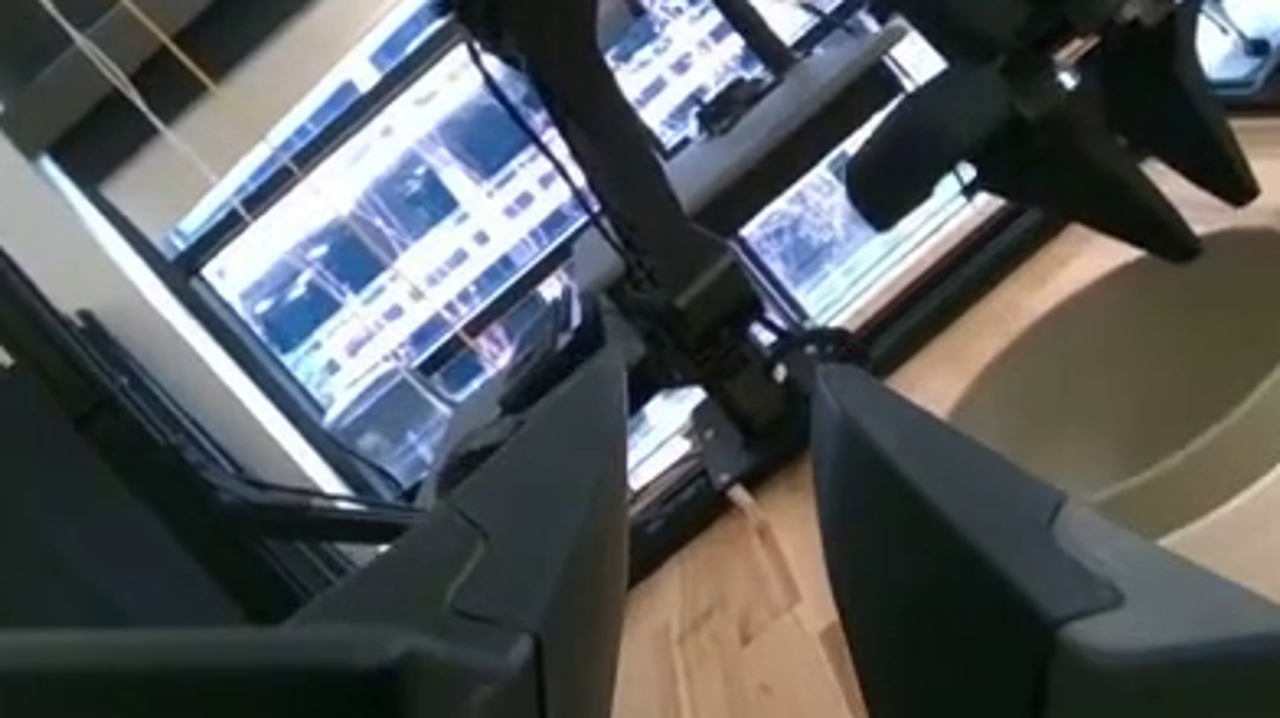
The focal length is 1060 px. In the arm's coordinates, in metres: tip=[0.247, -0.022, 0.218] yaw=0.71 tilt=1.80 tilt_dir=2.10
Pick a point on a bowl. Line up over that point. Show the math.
Bowl: pixel (1268, 435)
Spot straight below the gripper: below the image
Gap right in the image: about 0.098 m
Gap up in the image: about 0.186 m
Image right, in the arm's axes = (cos(yaw), sin(yaw)) = (cos(0.71), sin(0.71)) = (0.758, 0.652)
Image up, in the arm's axes = (-sin(yaw), cos(yaw)) = (-0.652, 0.758)
Move = gap right * image right + gap up * image up = 0.098 * (0.758, 0.652) + 0.186 * (-0.652, 0.758) = (-0.047, 0.205) m
Target = tip + move = (0.247, -0.022) + (-0.047, 0.205) = (0.200, 0.183) m
Length of the move = sqrt((-0.047)^2 + 0.205^2) = 0.210 m
Lined up before moving (within 0.02 m)? 0.210 >= 0.02, so no
